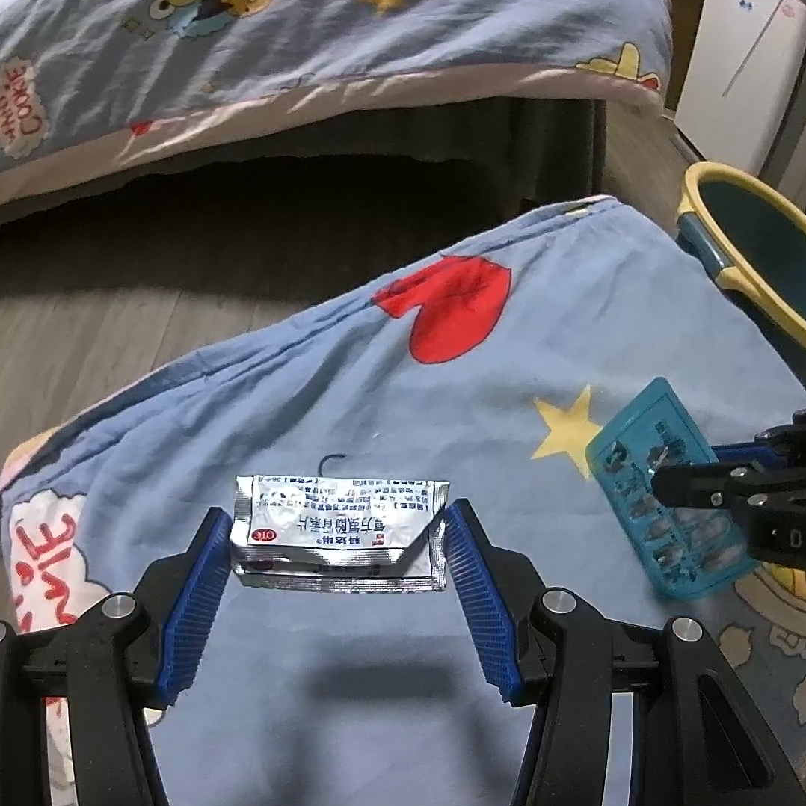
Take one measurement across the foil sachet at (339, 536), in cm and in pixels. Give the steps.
Real size ~ 3.0 cm
Endpoints: (337, 592), (342, 478)
Size in pixels = sqrt((342 - 337)**2 + (592 - 478)**2) = 114 px
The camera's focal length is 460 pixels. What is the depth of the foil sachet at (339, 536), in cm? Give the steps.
Depth = focal length * real size / size in pixels = 460 * 3.0 / 114 = 12.1 cm
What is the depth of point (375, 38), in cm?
34.7
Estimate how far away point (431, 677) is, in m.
0.17
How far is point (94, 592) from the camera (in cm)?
18.1
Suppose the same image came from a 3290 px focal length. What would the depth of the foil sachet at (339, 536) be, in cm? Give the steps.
Depth = focal length * real size / size in pixels = 3290 * 3.0 / 114 = 86.6 cm
